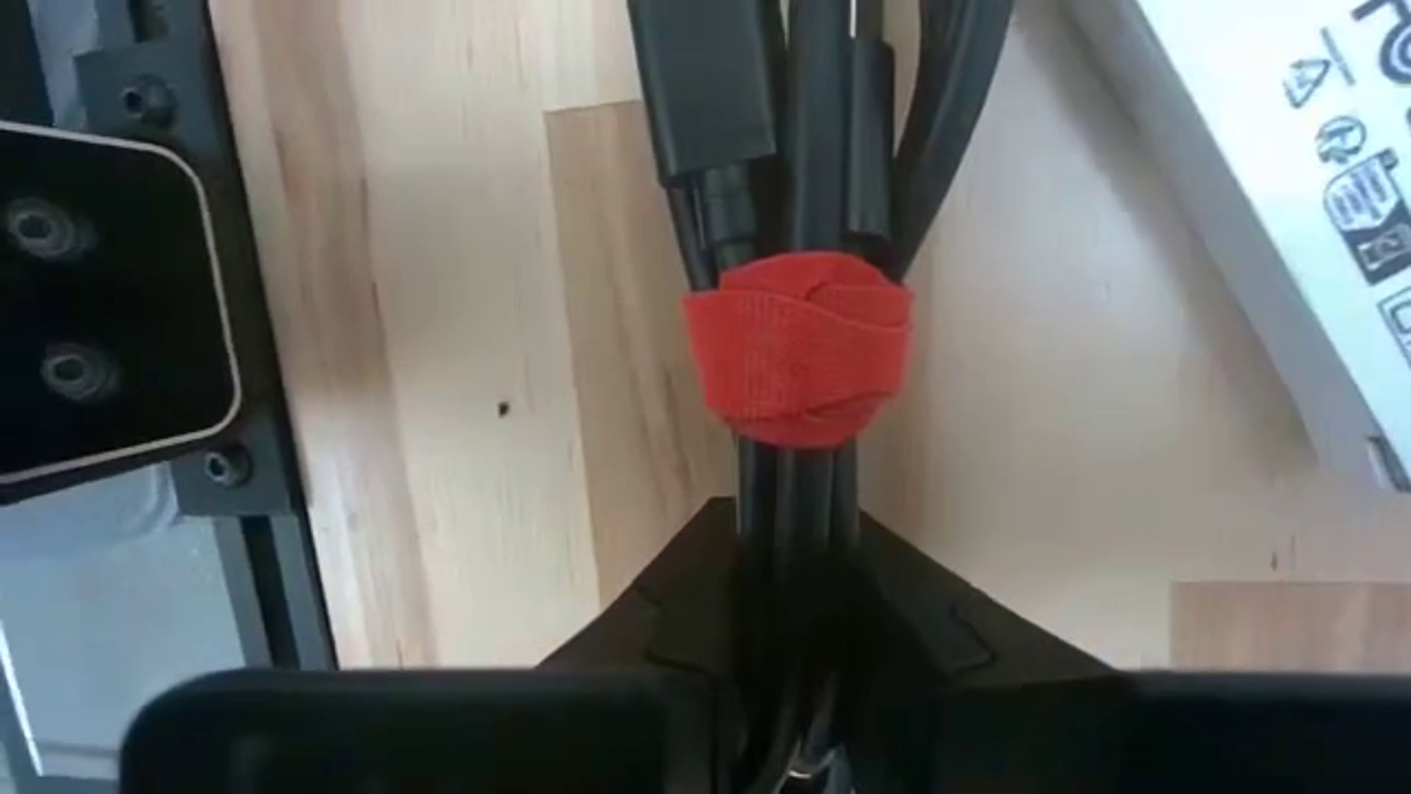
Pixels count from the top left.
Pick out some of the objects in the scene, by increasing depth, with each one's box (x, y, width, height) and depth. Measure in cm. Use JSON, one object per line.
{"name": "red velcro strap", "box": [686, 251, 227, 199], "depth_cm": 7.1}
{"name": "white cardboard box", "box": [1065, 0, 346, 492], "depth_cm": 7.9}

